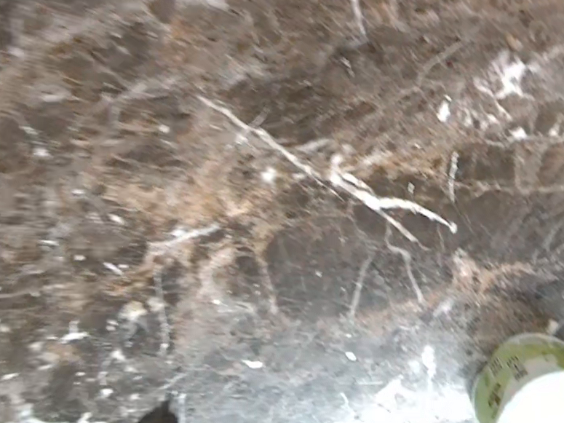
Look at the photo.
Query: Ranking the spot at (28, 60) and the spot at (516, 192) by distance from the camera, which comes out farther?
Result: The spot at (28, 60)
Query: please estimate depth for the spot at (447, 291)
In cm, please.
Result: 28.6 centimetres
Query: If I drew a straight line from the spot at (28, 60) to the spot at (419, 270), how long would it be? In cm, please.
Result: 26.6 centimetres
Query: How far does the camera sit from the spot at (552, 27)? In cm, please.
Result: 26.5 centimetres
Query: From the camera, how far is the spot at (419, 270)? In cm, please.
Result: 29.0 centimetres
Query: What distance is the spot at (53, 153) from the camera at? In cm, please.
Result: 34.1 centimetres
